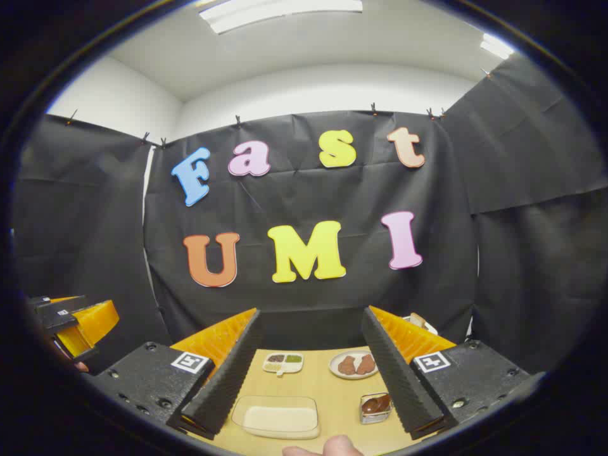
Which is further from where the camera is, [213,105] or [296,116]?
[213,105]

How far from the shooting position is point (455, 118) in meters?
0.854

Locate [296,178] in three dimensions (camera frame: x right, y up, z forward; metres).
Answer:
(-0.042, 0.297, 1.045)

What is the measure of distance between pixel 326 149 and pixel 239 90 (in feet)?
4.210

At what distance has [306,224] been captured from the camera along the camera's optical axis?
3.317ft

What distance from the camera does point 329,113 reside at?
110.2cm

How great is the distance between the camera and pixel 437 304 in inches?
34.01

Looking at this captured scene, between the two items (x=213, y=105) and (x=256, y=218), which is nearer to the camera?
(x=256, y=218)

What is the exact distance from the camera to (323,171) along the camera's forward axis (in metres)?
1.038

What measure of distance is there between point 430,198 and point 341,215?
51.4cm

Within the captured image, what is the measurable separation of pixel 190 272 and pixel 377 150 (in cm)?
130.1

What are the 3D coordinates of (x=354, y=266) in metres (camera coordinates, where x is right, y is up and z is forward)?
(0.247, -0.214, 0.950)

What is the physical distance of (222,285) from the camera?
0.966 m

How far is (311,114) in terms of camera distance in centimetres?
111.0

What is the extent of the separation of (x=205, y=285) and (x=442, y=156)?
5.331 feet

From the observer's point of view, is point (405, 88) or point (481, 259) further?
point (405, 88)

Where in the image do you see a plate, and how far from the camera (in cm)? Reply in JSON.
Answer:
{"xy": [334, 367], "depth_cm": 61.5}

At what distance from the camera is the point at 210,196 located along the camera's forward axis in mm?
1027
